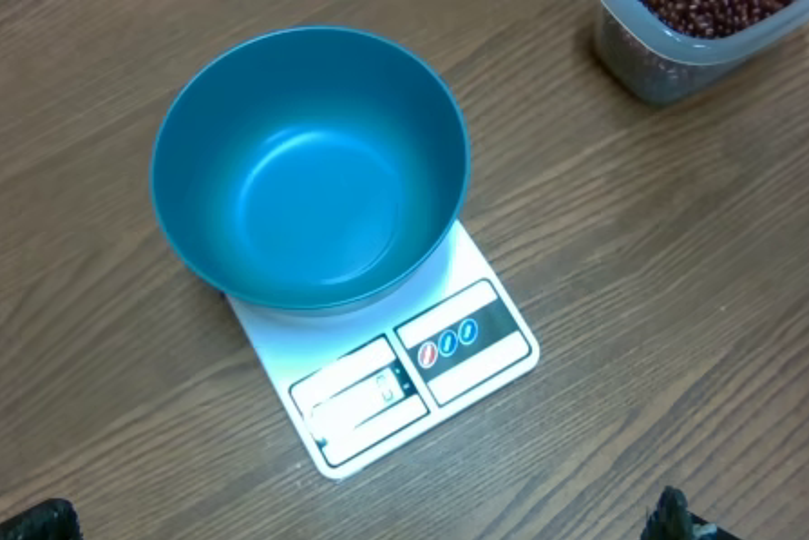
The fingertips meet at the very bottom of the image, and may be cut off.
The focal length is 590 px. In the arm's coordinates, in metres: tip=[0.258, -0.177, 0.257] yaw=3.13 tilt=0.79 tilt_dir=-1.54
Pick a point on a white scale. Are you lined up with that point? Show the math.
White scale: pixel (379, 368)
Spot straight below the gripper: (387, 532)
Offset right in the image ≈ -0.005 m
Offset up in the image ≈ 0.093 m
Image right, in the arm's axes = (cos(yaw), sin(yaw)) = (cos(3.13), sin(3.13)) = (-1.000, 0.012)
Image up, in the arm's axes = (-sin(yaw), cos(yaw)) = (-0.012, -1.000)
Move = offset right × image right + offset up × image up = -0.005 × (-1.000, 0.012) + 0.093 × (-0.012, -1.000) = (0.004, -0.093) m
Goal = tip + move = (0.258, -0.177) + (0.004, -0.093) = (0.262, -0.270) m
Distance to move = √(0.004² + (-0.093)²) = 0.093 m
Lined up (within 0.02 m)? 0.093 ≥ 0.02, so no
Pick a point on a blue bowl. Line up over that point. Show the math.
Blue bowl: pixel (310, 156)
Spot straight below the gripper: (387, 532)
Offset right in the image ≈ -0.049 m
Offset up in the image ≈ 0.225 m
Image right, in the arm's axes = (cos(yaw), sin(yaw)) = (cos(3.13), sin(3.13)) = (-1.000, 0.012)
Image up, in the arm's axes = (-sin(yaw), cos(yaw)) = (-0.012, -1.000)
Move = offset right × image right + offset up × image up = -0.049 × (-1.000, 0.012) + 0.225 × (-0.012, -1.000) = (0.046, -0.226) m
Goal = tip + move = (0.258, -0.177) + (0.046, -0.226) = (0.304, -0.403) m
Distance to move = √(0.046² + (-0.226)²) = 0.231 m
Lined up to begin with (within 0.02 m)? 0.231 ≥ 0.02, so no
